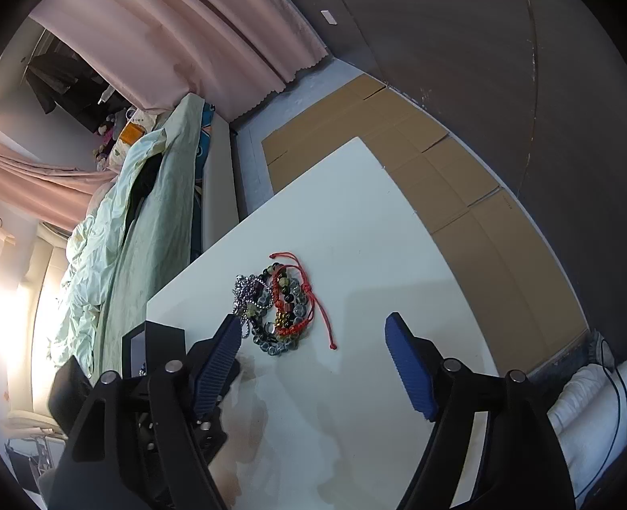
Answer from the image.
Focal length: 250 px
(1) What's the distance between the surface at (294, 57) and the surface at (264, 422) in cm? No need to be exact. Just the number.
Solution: 167
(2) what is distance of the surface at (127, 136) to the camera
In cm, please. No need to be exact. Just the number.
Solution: 101
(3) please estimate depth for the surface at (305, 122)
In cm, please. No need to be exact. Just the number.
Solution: 110
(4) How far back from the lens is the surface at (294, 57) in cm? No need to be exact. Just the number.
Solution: 115
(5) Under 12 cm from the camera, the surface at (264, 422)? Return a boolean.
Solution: false
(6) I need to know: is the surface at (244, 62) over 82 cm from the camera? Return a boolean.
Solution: true
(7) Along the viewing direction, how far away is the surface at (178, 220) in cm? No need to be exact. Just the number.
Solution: 60
